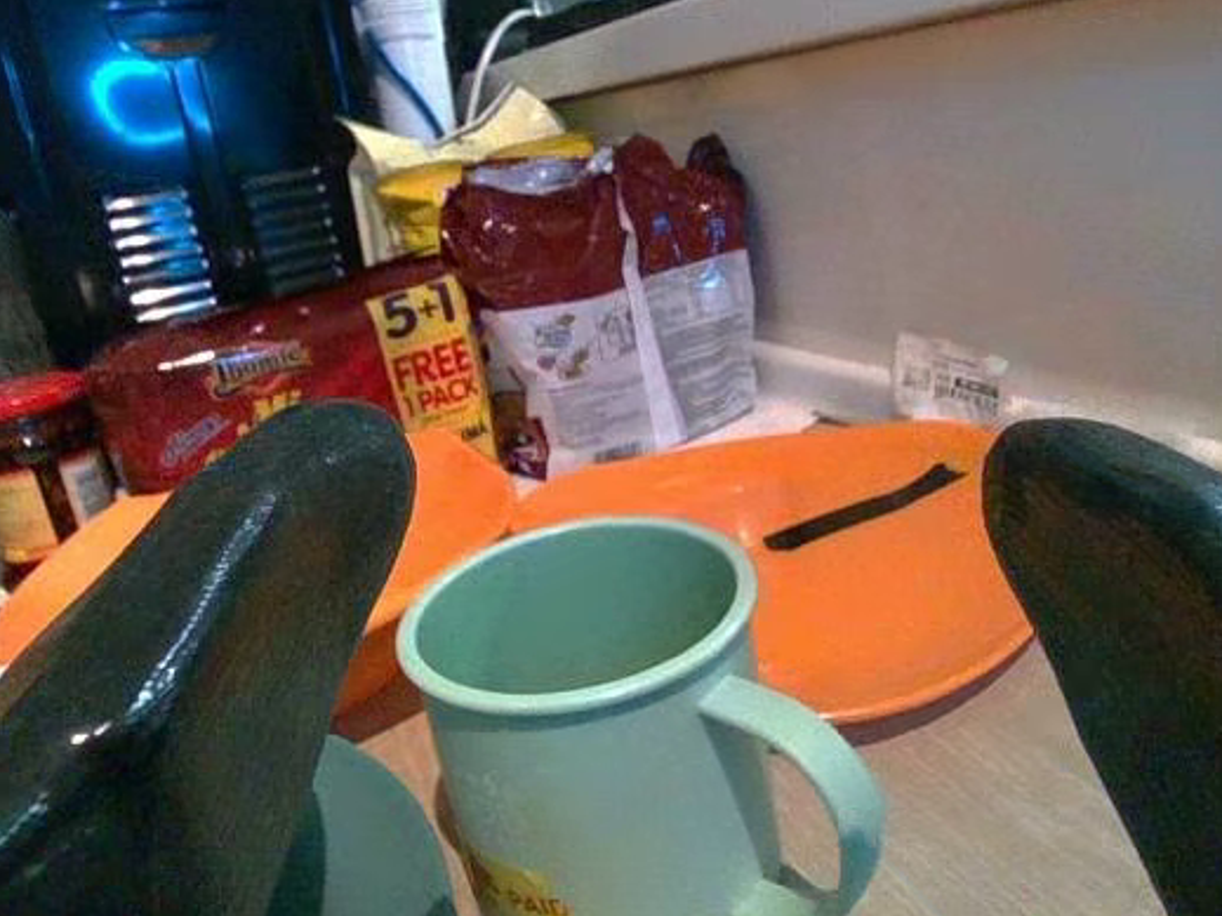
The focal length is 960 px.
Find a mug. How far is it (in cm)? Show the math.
Position in the image: (592, 738)
Edge pixels: (429, 720), (825, 720)
Size in the image = 825 - 429 = 396 px
Physical size: about 8.5 cm
Depth = focal length * physical size / size in the image = 960 * 8.5 / 396 = 20.6 cm
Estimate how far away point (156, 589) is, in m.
0.065
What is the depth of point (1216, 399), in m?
0.350
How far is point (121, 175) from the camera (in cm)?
61.3
